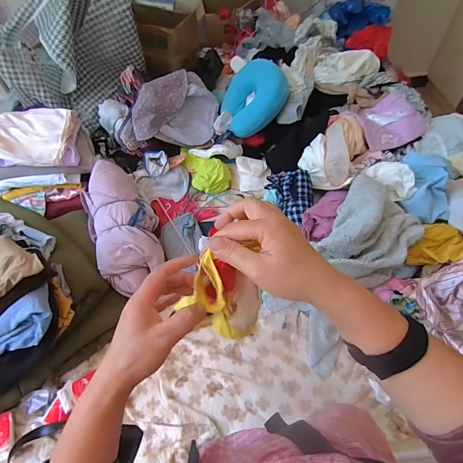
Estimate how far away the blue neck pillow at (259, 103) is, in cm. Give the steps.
Opposite edges: (228, 129), (284, 73)
Physical span ~ 31.0 cm
Span in the image = sqrt((284 - 228)**2 + (129 - 73)**2) = 79 px
Focal length ~ 320 px
Depth = focal length * physical span / span in the image = 320 * 31.0 / 79 = 125.6 cm
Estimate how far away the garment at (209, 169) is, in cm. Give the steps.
Opposite edges: (183, 164), (231, 178)
Physical span ~ 19.2 cm
Span in the image = sqrt((231 - 183)**2 + (178 - 164)**2) = 50 px
Depth = focal length * physical span / span in the image = 320 * 19.2 / 50 = 122.9 cm
